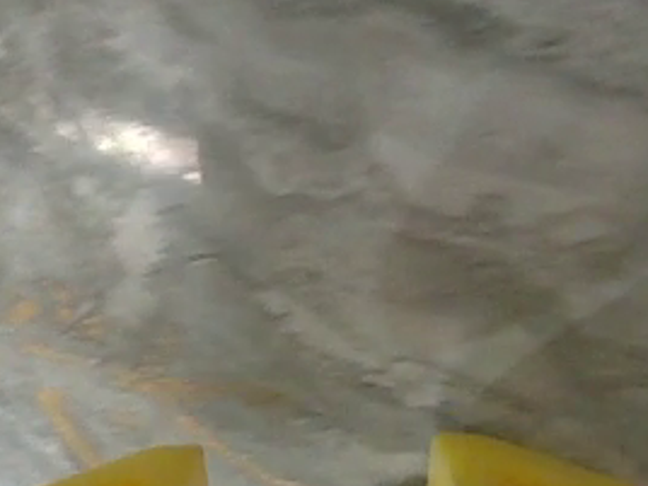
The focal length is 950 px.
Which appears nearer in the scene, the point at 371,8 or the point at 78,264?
the point at 371,8

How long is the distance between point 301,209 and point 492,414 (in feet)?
0.09

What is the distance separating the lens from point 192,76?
0.08 meters

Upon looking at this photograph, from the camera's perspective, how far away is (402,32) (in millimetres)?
75

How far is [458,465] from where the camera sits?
85mm

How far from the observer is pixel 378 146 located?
0.08 m

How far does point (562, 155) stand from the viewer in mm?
77

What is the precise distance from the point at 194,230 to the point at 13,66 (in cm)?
2.3

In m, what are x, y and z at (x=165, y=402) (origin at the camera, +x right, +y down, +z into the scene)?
(-0.017, 0.017, 0.104)

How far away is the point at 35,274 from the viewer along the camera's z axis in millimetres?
100

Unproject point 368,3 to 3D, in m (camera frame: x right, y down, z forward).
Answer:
(0.004, -0.019, 0.075)

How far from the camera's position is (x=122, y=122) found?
0.285ft

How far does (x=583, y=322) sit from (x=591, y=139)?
18mm

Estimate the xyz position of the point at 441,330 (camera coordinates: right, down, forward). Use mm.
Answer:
(11, 8, 90)

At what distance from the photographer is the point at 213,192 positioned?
8.8 cm

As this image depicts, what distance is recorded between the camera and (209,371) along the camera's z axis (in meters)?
0.10

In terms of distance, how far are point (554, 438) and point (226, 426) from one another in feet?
0.11

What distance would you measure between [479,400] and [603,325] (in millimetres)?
15

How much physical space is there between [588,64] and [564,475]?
0.04m
